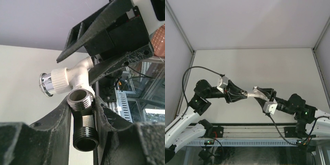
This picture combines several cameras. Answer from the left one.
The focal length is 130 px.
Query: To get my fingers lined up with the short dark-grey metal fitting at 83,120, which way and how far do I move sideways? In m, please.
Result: 0.001 metres right.
